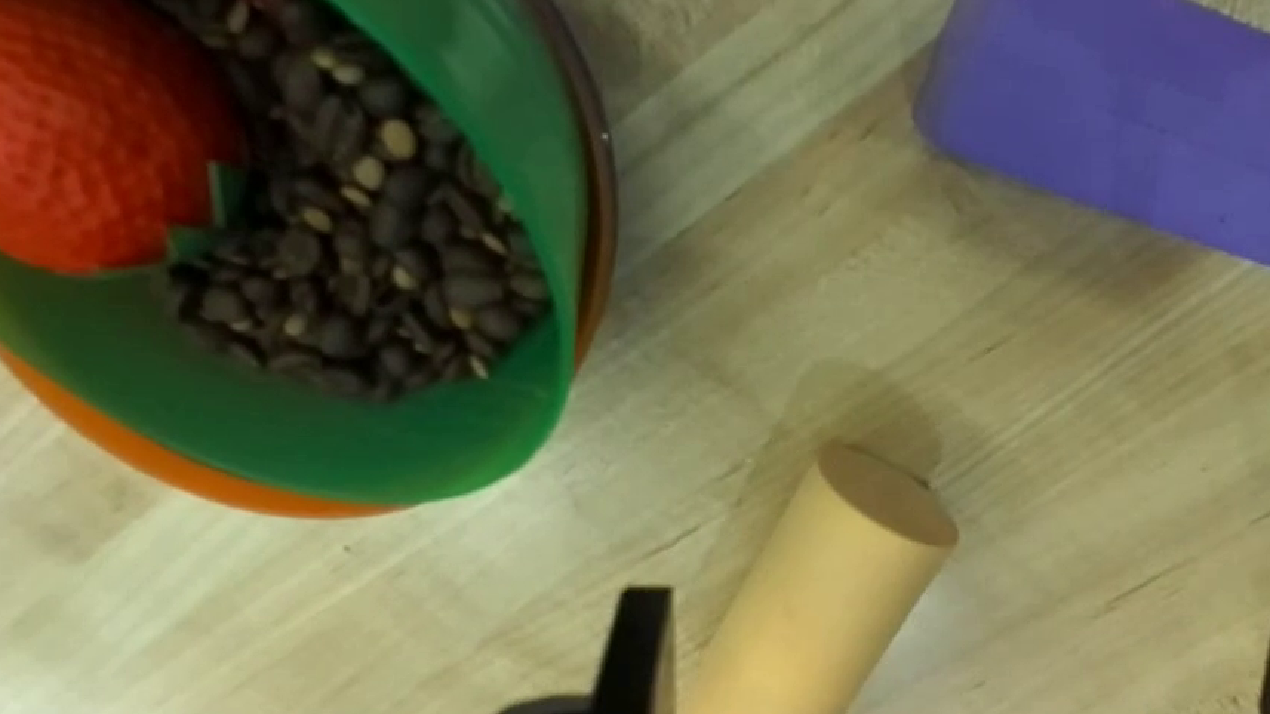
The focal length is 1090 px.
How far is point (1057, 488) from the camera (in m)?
0.27
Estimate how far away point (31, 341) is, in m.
0.20
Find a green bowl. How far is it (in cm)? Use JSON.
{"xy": [426, 448], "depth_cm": 21.6}
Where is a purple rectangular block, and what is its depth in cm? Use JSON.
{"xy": [1110, 92], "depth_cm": 19.3}
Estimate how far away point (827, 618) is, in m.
0.24
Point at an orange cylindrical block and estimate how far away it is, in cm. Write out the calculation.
Pixel: (861, 541)
Endpoints: (749, 575), (878, 659)
Size in pixels = √((878 - 749)² + (659 - 575)²) = 154 px
Physical size ≈ 3.6 cm
Depth = focal length × physical size / size in pixels = 1090 × 3.6 / 154 = 25.5 cm
